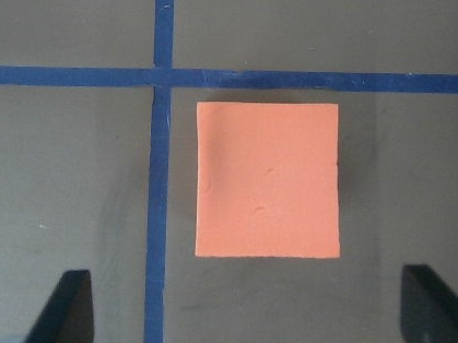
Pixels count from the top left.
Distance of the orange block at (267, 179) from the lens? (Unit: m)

~0.205m

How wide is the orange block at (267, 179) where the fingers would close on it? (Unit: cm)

~5.7cm

